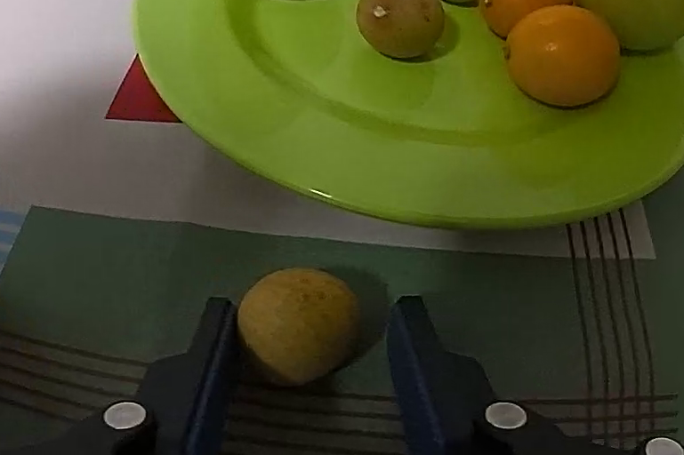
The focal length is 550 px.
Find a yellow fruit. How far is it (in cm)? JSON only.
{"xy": [299, 324], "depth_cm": 10.8}
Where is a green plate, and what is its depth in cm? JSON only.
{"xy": [617, 176], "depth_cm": 13.4}
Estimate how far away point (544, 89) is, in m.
0.158
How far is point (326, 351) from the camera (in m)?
0.109
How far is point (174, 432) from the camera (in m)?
0.075
